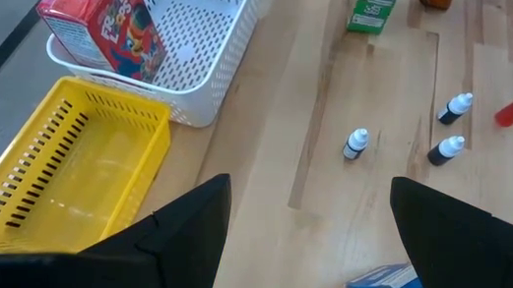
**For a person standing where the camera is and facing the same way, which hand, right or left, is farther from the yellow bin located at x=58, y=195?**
right

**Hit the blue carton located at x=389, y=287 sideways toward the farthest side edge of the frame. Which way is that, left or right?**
left

